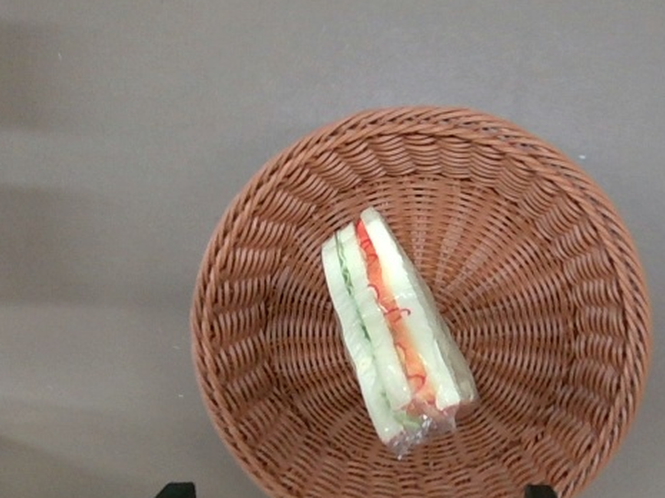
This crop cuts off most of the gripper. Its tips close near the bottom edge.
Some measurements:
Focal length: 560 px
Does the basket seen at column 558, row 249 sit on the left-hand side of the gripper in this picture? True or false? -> False
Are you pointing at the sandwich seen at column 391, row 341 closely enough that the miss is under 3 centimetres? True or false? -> True
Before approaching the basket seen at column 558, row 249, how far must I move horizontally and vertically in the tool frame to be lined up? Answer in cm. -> Right by 11.7 centimetres, up by 6.0 centimetres
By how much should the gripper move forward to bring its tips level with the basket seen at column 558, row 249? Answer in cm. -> About 22.6 centimetres
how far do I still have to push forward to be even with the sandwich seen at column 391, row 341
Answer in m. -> About 0.144 metres
